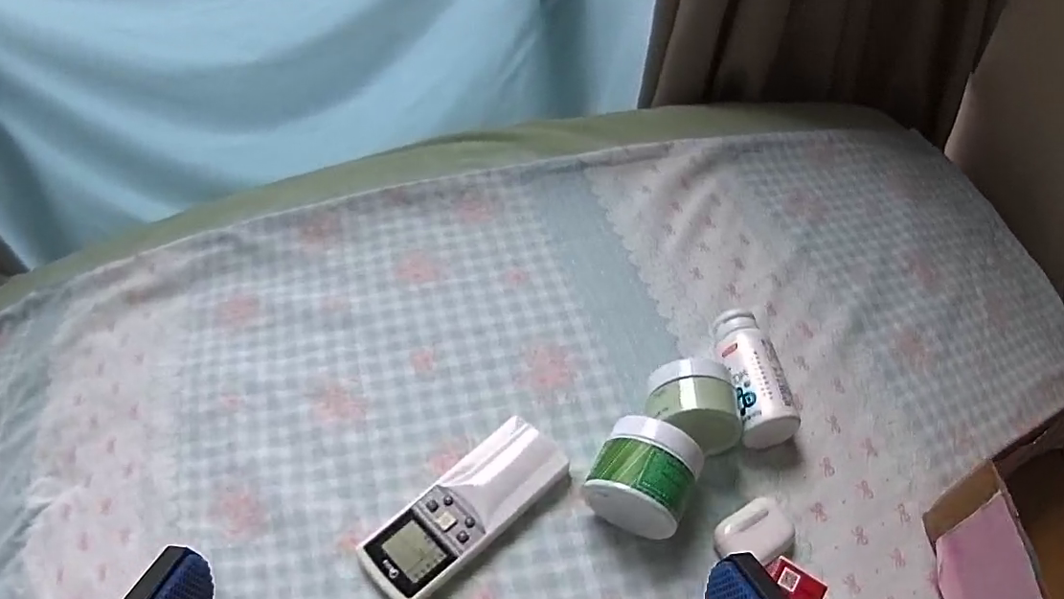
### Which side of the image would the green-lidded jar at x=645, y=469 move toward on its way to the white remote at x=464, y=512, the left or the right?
left

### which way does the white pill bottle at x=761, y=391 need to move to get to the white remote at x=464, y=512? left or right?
left

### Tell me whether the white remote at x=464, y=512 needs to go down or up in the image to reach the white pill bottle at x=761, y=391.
up

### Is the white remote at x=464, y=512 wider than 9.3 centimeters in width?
no

